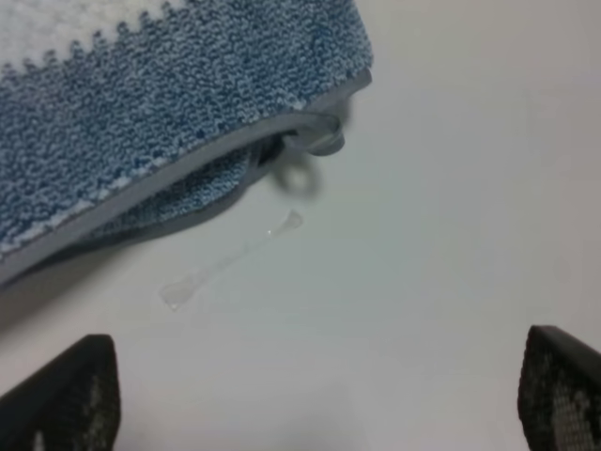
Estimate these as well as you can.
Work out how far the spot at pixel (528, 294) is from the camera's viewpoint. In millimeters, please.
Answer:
308
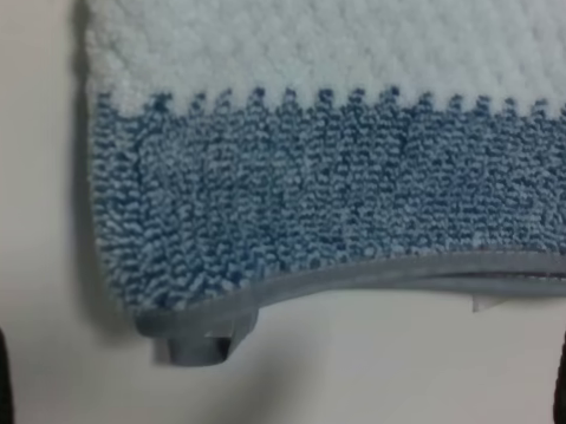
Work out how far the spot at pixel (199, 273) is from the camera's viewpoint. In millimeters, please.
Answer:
150
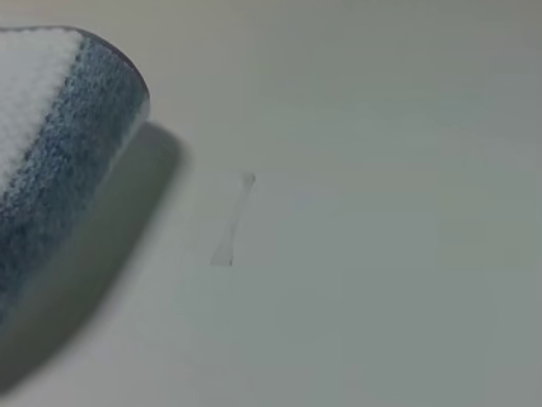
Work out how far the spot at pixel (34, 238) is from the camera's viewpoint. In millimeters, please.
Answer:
421
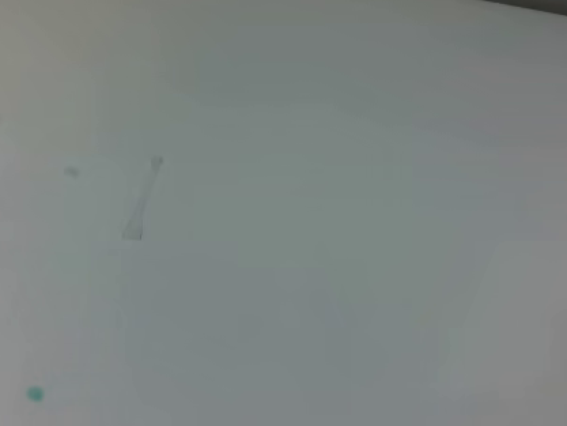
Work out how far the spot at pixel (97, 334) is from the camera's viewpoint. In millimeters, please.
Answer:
415
